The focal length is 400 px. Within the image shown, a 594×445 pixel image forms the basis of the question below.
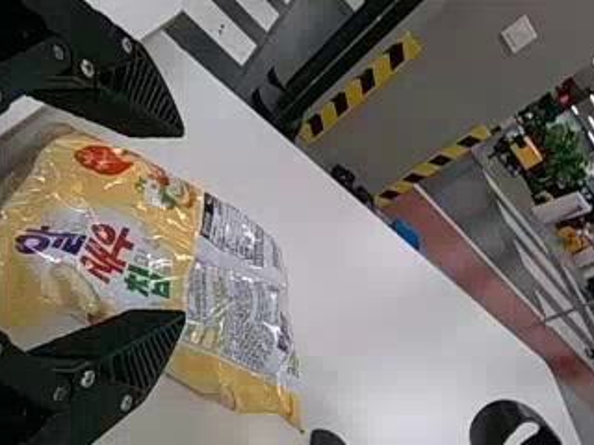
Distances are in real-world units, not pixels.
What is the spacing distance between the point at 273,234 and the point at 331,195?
169mm

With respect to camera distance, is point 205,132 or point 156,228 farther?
point 205,132

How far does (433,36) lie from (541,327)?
3671 mm

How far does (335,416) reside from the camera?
39.8 cm

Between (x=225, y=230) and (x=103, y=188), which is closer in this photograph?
(x=103, y=188)

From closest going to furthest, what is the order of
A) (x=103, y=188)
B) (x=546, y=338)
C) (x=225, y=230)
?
(x=103, y=188)
(x=225, y=230)
(x=546, y=338)

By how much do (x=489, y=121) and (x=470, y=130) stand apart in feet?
0.340

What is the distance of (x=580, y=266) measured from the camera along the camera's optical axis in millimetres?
8234

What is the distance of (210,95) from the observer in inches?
20.71

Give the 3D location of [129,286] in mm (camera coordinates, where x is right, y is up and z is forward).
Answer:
(-106, -41, 263)

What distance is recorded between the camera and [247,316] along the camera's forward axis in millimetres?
309

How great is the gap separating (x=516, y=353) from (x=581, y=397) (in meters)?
4.259

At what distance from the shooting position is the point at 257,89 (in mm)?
2230

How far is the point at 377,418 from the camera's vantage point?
0.442 m

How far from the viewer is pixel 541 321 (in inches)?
168.92

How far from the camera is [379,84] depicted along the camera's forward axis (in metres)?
2.067

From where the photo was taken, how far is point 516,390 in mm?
766

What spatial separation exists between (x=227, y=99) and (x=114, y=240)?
0.331 metres

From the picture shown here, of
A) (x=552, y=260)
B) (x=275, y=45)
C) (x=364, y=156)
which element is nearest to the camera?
(x=364, y=156)

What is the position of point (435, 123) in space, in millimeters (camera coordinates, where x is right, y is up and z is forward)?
(757, 544, 2158)

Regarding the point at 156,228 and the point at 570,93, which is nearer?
the point at 156,228

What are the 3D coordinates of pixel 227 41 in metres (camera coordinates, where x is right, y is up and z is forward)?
(-0.397, 1.039, 2.327)

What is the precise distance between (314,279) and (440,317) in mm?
294
